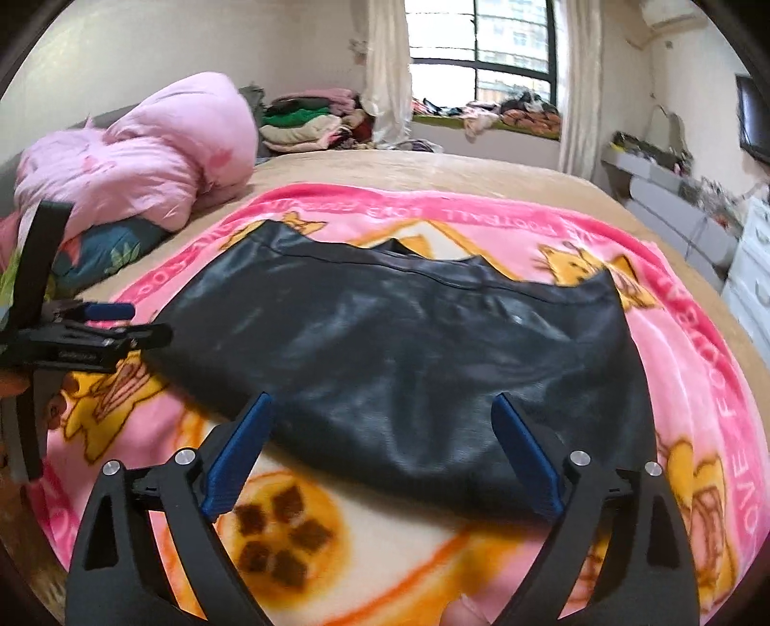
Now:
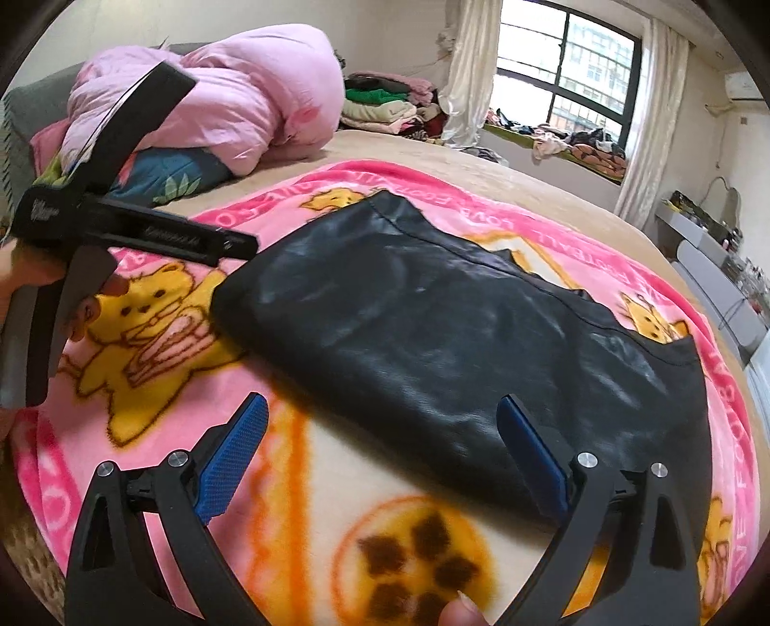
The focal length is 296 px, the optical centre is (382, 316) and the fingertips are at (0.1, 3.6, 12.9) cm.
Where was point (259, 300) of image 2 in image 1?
[170, 342]
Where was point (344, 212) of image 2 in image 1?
[231, 250]
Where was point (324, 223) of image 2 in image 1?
[215, 264]
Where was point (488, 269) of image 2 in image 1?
[356, 266]
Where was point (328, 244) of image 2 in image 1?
[218, 281]
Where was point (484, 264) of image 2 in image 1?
[352, 262]
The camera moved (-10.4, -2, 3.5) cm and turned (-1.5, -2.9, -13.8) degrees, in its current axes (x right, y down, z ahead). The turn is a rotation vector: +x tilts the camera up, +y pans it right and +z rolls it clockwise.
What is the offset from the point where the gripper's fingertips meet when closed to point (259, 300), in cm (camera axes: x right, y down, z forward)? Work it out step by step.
Match in image 1: (170, 342)
Lens distortion: too large to triangulate
Depth by eye: about 20.3 cm
Right of the camera: about -9.0 cm
Down from the camera: about -1.1 cm
From the fingertips = (right, down, depth) - fingertips = (-9.0, -1.1, 20.3) - (0.1, 3.6, 12.9) = (-9.1, -4.7, 7.4) cm
Between the fingers? no
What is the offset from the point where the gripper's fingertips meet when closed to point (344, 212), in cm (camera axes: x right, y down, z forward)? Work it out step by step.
Match in image 1: (231, 250)
Lens distortion: too large to triangulate
Depth by eye: about 29.4 cm
Right of the camera: about -4.0 cm
Down from the camera: about -10.8 cm
From the fingertips = (right, down, depth) - fingertips = (-4.0, -10.8, 29.4) - (0.1, 3.6, 12.9) = (-4.1, -14.4, 16.5) cm
Between the fingers? no
